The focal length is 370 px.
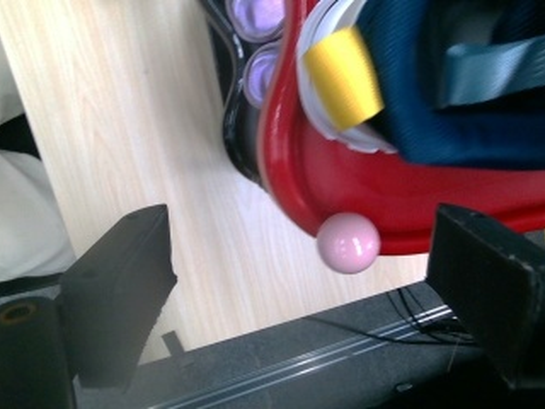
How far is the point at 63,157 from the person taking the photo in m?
0.461

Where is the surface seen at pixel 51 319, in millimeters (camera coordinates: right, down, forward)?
(-38, 20, 62)

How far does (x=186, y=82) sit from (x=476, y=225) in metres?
0.447

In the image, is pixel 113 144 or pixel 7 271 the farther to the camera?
pixel 7 271

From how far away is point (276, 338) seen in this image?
1.317 metres

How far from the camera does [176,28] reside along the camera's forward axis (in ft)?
1.493

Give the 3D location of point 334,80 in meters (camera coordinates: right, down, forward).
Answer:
(0.014, -0.028, 0.083)

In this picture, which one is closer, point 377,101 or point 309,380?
point 377,101

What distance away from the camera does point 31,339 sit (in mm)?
57

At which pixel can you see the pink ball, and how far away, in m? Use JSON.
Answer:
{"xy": [348, 241], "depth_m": 0.178}

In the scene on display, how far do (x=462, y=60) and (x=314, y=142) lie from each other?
84 mm

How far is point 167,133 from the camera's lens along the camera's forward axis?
0.480 m

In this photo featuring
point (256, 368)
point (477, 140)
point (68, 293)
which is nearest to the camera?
point (68, 293)

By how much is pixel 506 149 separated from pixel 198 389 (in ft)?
4.582

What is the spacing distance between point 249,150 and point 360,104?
1.053 feet

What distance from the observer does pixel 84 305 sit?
2.62 inches

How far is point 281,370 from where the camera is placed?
134.5 cm

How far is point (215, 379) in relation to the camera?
1299mm
